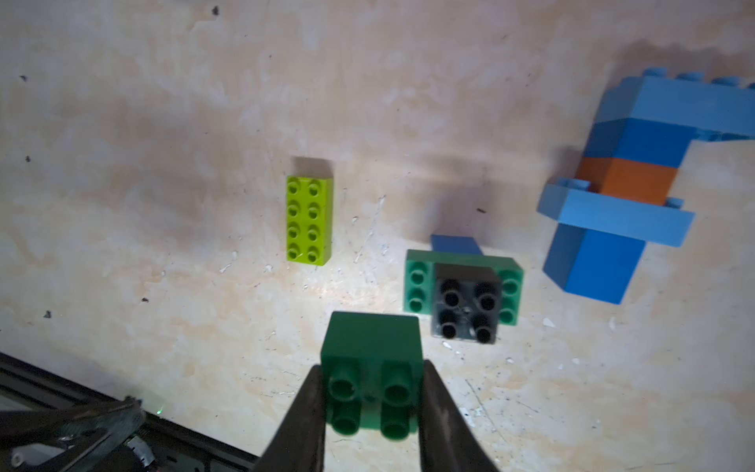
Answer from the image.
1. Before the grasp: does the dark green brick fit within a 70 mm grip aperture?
Yes
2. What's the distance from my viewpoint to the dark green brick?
I'd estimate 84 mm.
